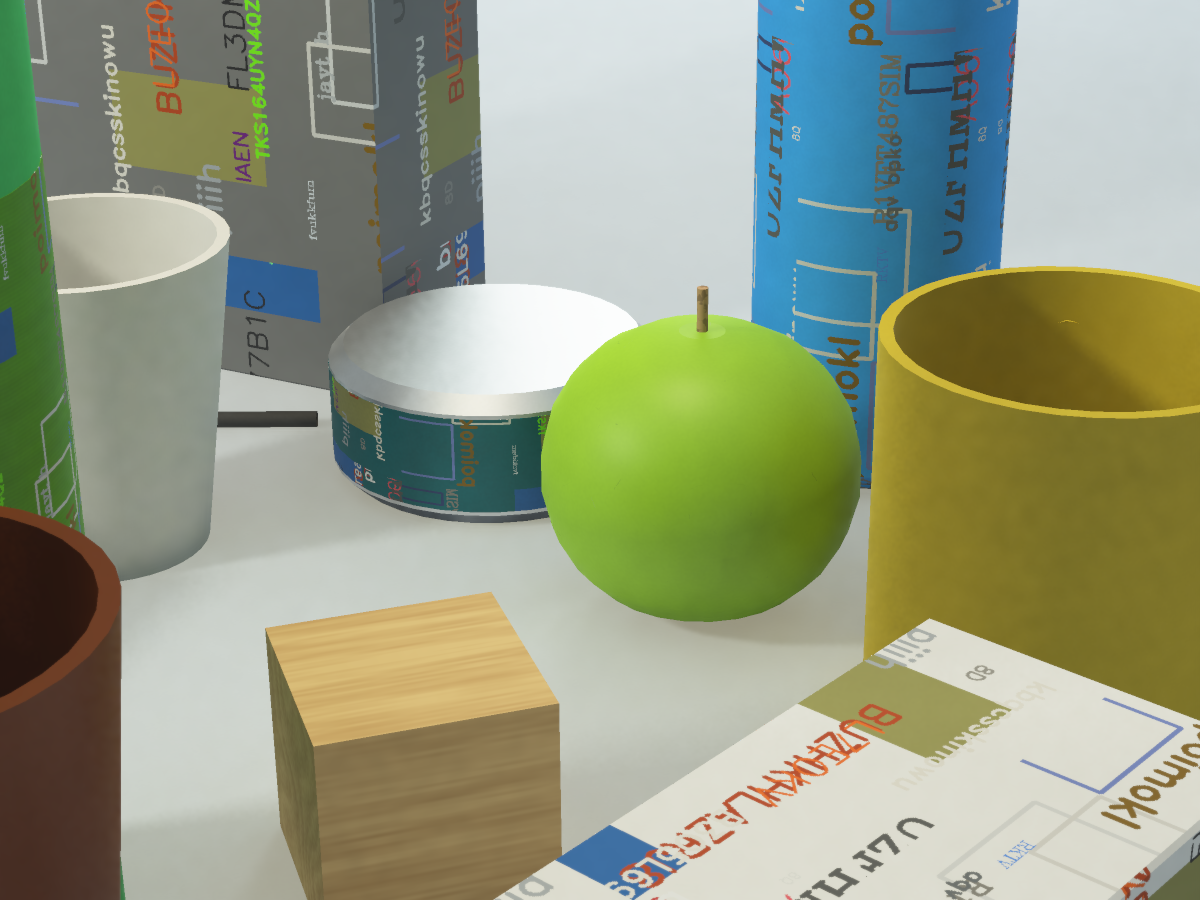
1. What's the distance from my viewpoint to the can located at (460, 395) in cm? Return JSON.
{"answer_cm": 56.4}
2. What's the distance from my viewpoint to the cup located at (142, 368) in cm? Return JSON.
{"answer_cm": 52.5}
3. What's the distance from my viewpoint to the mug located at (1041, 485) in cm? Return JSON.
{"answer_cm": 44.1}
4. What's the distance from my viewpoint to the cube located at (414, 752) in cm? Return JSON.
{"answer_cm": 40.7}
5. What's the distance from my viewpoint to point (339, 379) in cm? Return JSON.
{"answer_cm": 58.3}
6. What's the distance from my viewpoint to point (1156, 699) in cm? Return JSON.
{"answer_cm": 46.0}
